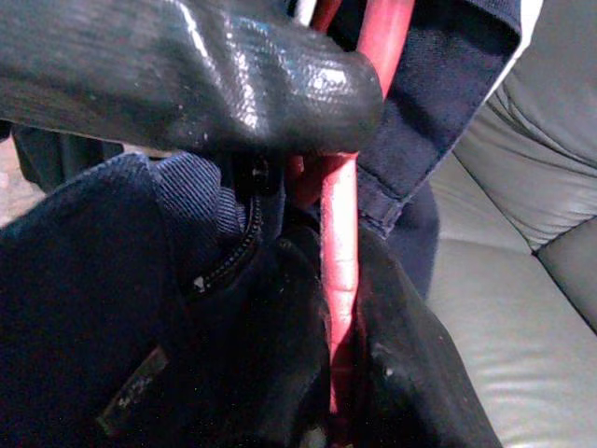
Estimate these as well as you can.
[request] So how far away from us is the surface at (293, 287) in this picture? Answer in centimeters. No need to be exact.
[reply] Maybe 7 cm.
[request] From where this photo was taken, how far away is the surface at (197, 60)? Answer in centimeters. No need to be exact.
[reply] The depth is 6 cm.
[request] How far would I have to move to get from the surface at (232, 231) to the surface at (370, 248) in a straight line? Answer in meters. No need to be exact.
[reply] Around 0.04 m.
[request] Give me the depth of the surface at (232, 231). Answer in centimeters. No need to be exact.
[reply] Somewhere near 10 cm.
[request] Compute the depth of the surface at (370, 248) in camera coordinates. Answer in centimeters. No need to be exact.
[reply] 8 cm or so.
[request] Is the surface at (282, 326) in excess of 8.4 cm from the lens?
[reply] no
